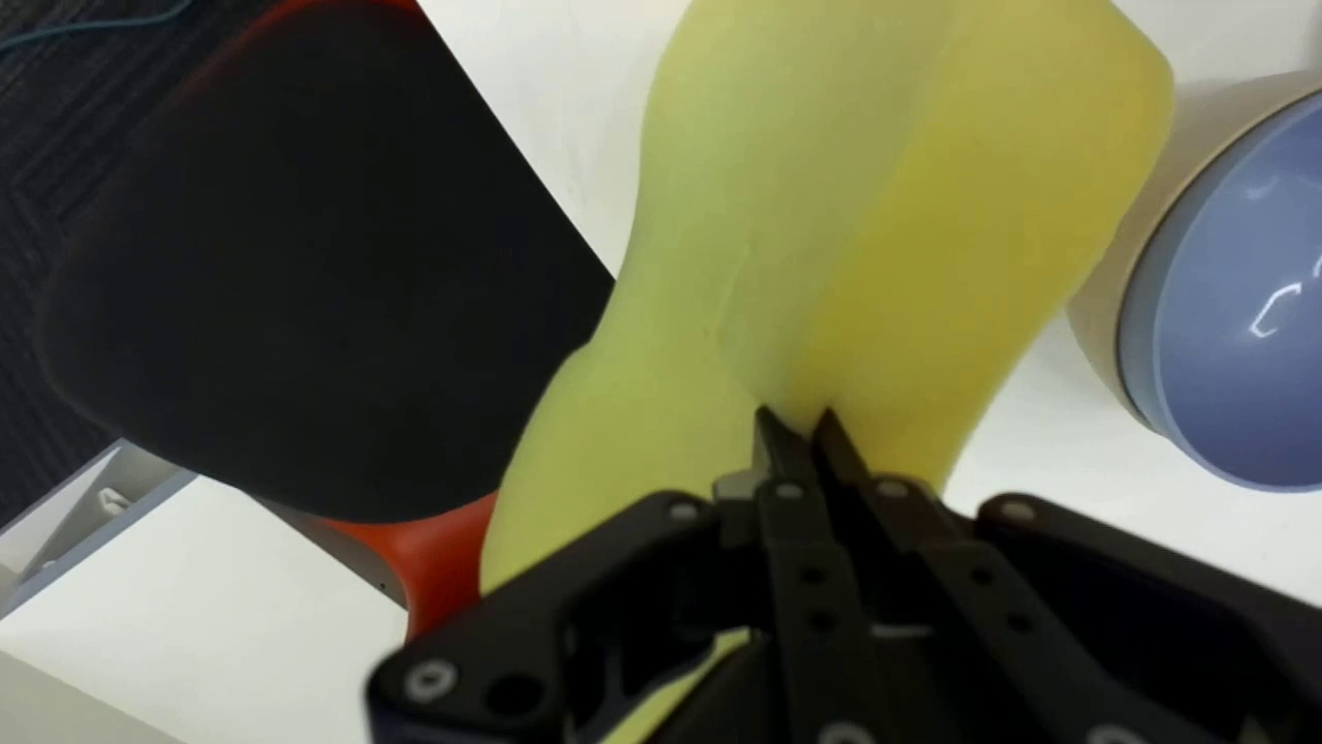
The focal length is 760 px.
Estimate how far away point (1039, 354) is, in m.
0.373
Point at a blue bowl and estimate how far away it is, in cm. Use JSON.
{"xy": [1246, 300], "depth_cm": 34.1}
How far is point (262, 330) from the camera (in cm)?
61.0
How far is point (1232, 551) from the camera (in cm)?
46.8
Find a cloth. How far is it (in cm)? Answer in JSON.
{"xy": [993, 226], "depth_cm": 14.9}
